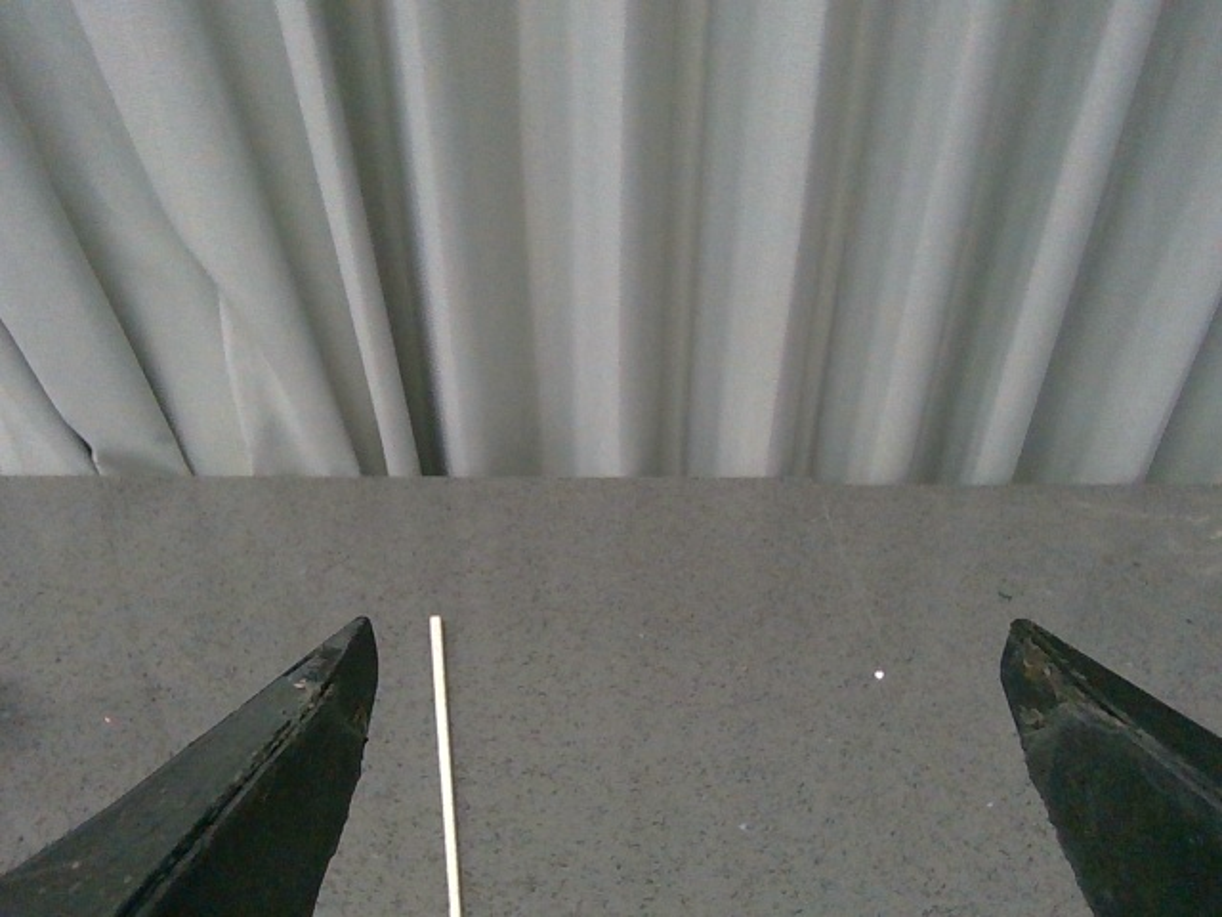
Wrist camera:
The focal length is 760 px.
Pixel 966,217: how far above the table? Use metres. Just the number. 0.228
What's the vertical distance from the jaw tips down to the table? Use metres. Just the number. 0.286
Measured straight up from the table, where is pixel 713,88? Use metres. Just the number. 0.313
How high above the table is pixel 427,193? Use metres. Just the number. 0.245
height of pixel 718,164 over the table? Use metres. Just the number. 0.259
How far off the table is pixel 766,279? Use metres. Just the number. 0.179
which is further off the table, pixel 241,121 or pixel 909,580 pixel 241,121
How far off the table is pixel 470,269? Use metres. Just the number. 0.185
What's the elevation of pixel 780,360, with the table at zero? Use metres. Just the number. 0.112
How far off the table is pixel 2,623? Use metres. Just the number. 0.000
